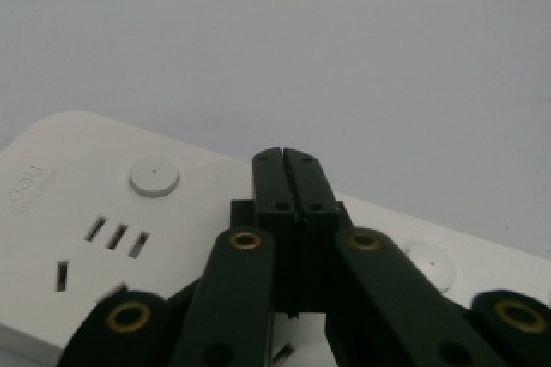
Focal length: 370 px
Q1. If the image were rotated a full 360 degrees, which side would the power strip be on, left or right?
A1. left

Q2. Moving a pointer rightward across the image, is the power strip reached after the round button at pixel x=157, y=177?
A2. no

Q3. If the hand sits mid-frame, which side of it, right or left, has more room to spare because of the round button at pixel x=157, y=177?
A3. right

